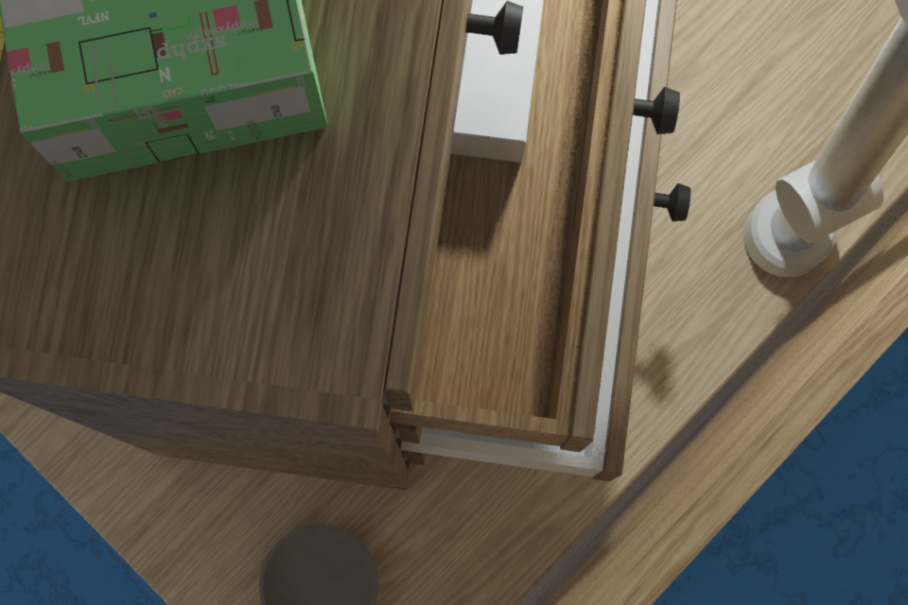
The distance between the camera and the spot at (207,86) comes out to 577mm.
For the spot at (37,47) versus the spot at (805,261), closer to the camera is the spot at (37,47).
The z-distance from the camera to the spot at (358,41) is 660mm.
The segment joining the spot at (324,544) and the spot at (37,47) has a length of 580mm.
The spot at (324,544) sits 1075mm from the camera.
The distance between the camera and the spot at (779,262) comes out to 1092mm.
